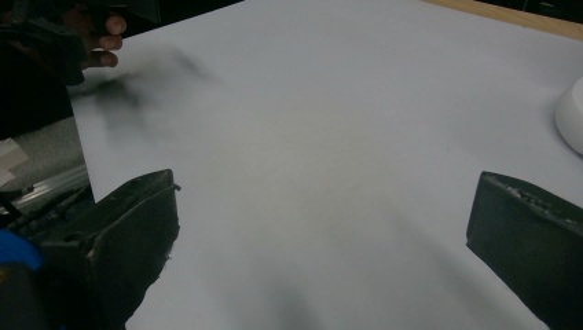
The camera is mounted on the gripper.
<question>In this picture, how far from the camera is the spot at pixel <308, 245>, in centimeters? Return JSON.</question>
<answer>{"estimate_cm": 19.6}</answer>
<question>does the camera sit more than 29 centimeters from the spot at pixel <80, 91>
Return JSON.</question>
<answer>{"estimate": true}</answer>
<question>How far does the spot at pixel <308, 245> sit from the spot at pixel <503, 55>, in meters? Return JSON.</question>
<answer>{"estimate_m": 0.310}</answer>
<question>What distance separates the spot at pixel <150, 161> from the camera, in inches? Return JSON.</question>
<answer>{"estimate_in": 10.6}</answer>
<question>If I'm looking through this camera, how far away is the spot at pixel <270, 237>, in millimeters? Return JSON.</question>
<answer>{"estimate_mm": 203}</answer>
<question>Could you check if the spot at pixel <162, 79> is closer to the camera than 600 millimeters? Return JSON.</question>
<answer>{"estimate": true}</answer>
